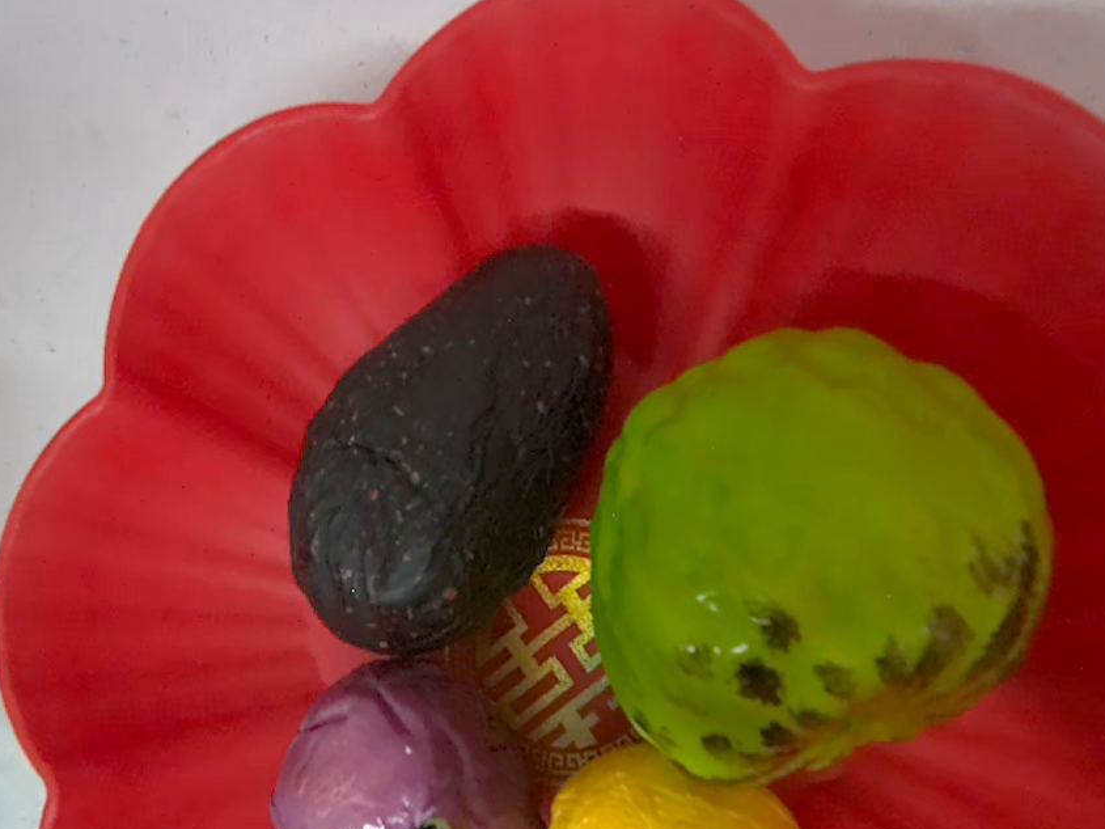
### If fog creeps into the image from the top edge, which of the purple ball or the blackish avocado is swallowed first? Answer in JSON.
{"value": "the blackish avocado"}

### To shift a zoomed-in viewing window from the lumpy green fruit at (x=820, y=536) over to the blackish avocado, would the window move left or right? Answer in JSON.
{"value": "left"}

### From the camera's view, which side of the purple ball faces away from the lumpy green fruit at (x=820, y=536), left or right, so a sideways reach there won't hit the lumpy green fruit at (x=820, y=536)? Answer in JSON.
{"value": "left"}

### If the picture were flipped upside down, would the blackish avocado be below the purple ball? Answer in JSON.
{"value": "yes"}

